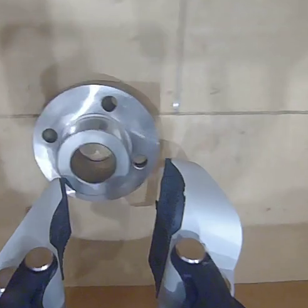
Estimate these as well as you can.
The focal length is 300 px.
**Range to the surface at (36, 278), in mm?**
77

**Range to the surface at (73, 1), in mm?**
124

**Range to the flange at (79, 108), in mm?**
135

